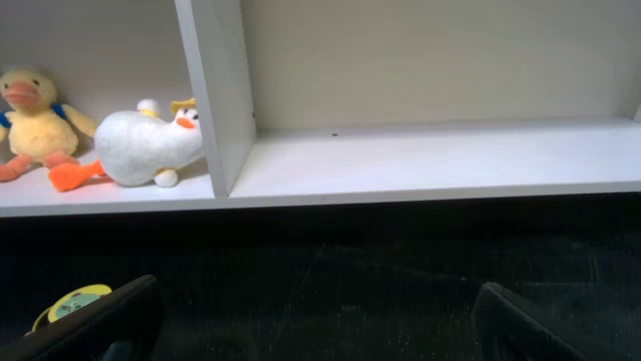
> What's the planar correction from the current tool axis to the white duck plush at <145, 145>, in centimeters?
17.2 left / 4.4 down
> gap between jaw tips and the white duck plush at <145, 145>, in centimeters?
28.2
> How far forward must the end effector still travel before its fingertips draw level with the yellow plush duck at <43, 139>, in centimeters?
28.1
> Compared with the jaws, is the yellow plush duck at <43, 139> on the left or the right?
left
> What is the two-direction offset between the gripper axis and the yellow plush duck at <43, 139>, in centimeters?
32.9 left / 6.2 down
